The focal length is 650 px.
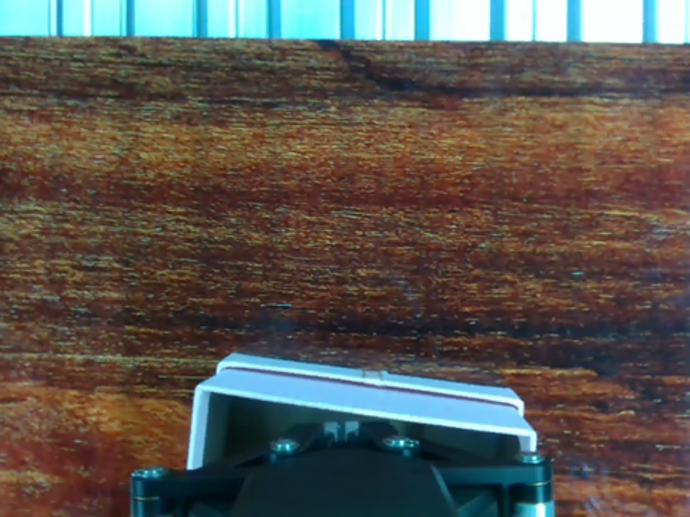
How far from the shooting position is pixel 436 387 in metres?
0.329

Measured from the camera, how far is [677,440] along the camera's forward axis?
34.8cm

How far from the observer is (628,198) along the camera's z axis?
34.7 cm

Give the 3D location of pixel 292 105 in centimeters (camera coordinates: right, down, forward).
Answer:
(-2.8, -8.3, 35.4)

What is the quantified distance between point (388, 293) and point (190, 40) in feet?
0.573

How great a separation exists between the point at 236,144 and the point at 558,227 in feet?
0.590

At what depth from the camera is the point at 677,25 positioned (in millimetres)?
345

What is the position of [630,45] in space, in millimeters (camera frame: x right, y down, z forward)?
(151, -113, 346)

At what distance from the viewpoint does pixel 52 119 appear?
1.180 feet

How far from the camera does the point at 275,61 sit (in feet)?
1.162

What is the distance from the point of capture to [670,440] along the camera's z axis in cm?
34.8

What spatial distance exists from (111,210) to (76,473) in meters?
0.148

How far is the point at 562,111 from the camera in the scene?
1.142 feet

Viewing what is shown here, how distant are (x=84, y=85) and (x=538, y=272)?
267mm

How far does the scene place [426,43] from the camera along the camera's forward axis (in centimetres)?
35.1

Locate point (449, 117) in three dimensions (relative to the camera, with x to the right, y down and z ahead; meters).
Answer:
(0.056, -0.076, 0.350)

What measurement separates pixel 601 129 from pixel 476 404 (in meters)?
0.161

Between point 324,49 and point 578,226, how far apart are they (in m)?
0.167
